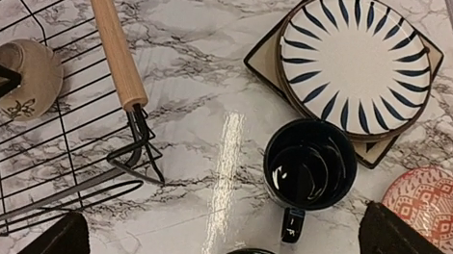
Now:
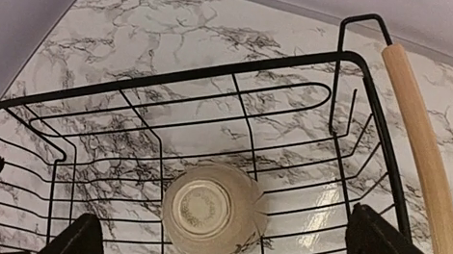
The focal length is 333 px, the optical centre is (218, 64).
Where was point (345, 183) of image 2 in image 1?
hidden
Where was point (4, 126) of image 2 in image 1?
out of view
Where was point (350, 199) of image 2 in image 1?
hidden
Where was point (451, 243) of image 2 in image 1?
out of view
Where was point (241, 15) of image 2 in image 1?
out of view
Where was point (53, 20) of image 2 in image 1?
out of view
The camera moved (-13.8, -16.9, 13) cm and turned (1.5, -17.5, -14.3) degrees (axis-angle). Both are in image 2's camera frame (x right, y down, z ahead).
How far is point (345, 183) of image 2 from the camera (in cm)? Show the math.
Same point in image 1: hidden, so can't triangulate
Depth ≈ 35.6 cm
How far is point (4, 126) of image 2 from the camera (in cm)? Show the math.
Same point in image 1: out of view, so can't triangulate
Depth ≈ 51.5 cm
